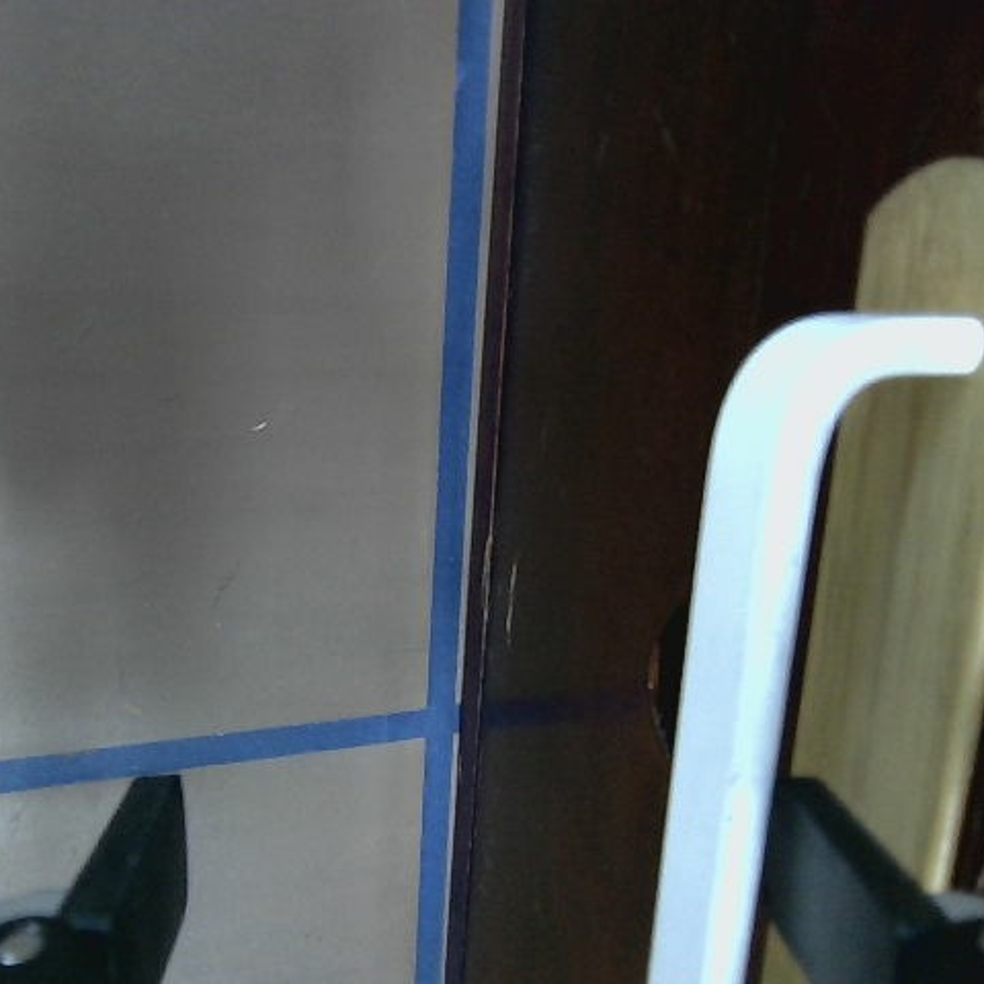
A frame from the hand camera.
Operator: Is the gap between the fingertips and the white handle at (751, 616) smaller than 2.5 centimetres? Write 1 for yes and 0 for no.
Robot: 0
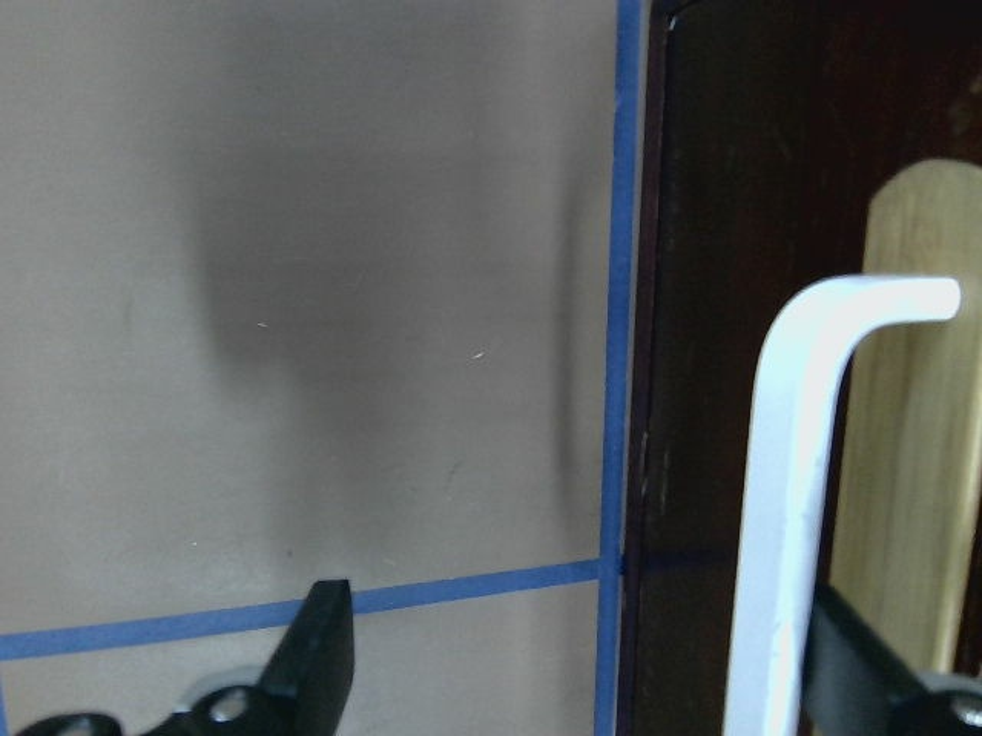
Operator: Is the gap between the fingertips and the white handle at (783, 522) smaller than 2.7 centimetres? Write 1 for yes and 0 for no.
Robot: 0
